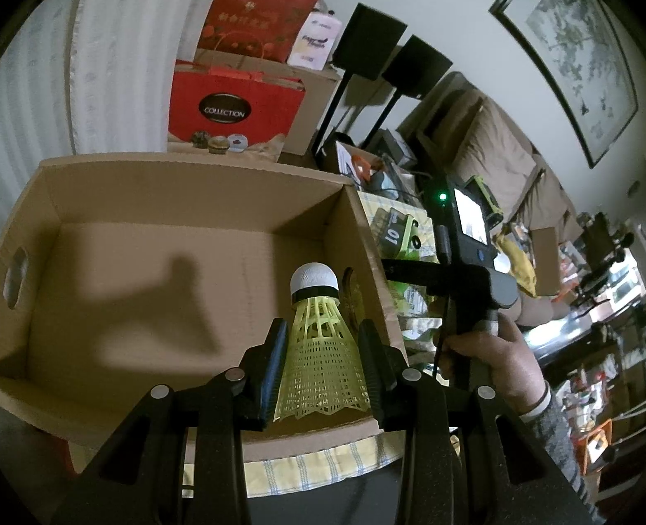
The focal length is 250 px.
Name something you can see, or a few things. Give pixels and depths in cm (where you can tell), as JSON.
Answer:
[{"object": "yellow mesh shuttlecock", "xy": [320, 367]}, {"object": "open cardboard box", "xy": [192, 169], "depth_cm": 20.2}]

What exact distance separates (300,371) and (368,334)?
0.03 m

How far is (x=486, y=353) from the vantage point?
159 millimetres

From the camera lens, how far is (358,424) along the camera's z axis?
5.12 inches

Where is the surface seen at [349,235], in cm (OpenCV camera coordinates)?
(2.6, -2.7, 24.5)

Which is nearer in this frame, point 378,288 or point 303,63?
point 378,288

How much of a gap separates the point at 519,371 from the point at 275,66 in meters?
0.69

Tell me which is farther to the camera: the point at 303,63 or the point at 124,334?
the point at 303,63

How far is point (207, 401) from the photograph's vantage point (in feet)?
0.21

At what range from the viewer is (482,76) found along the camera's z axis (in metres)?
0.76

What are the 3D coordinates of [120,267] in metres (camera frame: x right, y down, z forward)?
(-0.210, 0.006, 0.202)

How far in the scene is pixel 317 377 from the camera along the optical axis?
95 millimetres

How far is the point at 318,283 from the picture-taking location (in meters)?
0.13

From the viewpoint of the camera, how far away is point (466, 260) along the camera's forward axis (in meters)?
0.17

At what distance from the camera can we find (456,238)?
0.18 meters

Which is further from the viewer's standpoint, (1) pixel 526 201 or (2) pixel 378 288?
(1) pixel 526 201

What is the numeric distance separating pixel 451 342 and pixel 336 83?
62.7 cm

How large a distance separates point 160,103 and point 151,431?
46.2 centimetres
